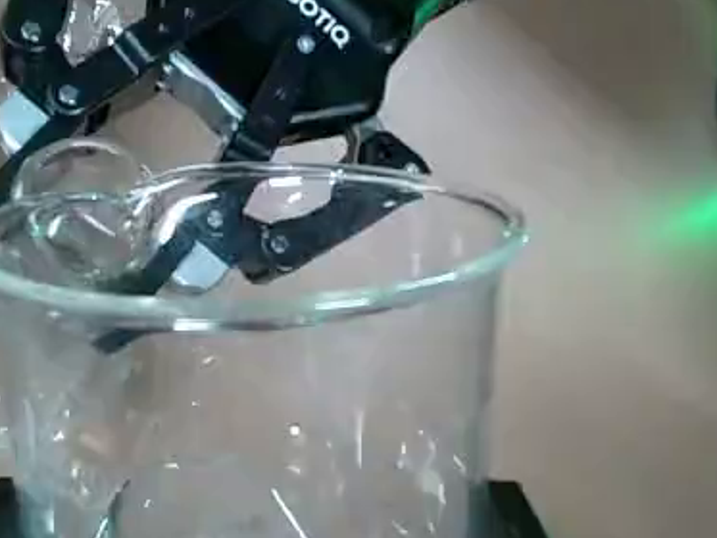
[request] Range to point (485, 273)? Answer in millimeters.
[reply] Around 223 mm.
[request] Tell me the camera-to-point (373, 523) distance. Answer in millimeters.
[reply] Around 166 mm.
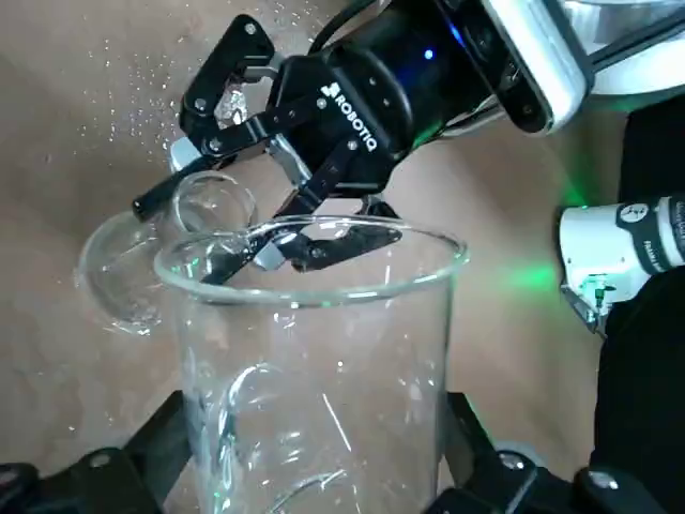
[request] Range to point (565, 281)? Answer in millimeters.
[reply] Around 732 mm.
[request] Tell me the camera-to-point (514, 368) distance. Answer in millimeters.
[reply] Around 583 mm.
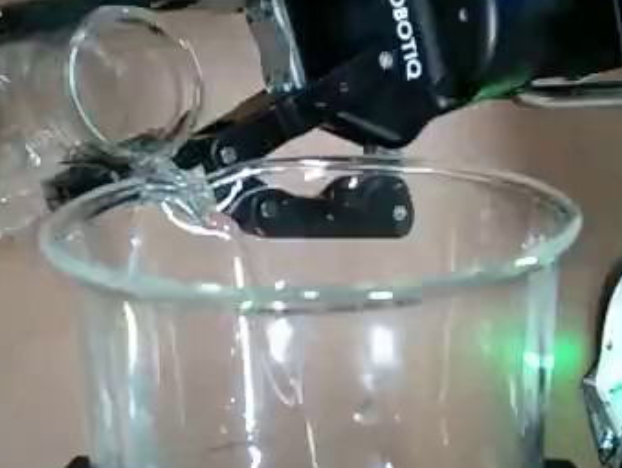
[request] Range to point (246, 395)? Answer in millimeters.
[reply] Around 127 mm.
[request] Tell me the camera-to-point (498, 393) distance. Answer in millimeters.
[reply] Around 134 mm.
